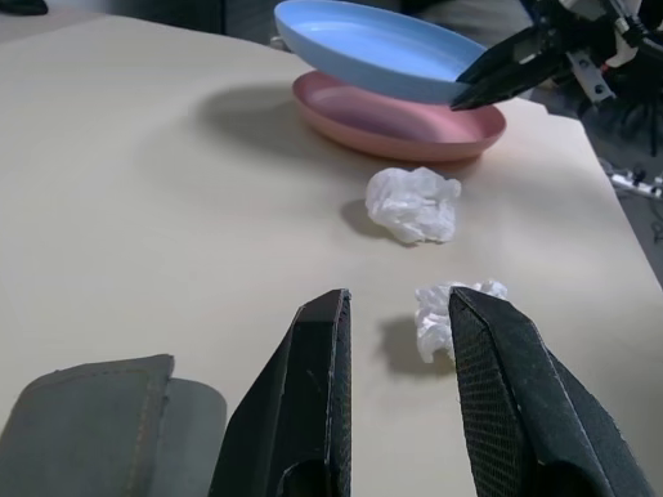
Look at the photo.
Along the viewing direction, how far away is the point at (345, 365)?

7.8 centimeters

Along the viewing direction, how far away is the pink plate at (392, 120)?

45.8 centimeters

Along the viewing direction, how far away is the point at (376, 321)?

24.8 centimeters

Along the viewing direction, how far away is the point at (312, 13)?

44.3 centimeters

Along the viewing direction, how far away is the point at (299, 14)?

42.8 centimeters

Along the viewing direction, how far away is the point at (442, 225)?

31.6 centimeters

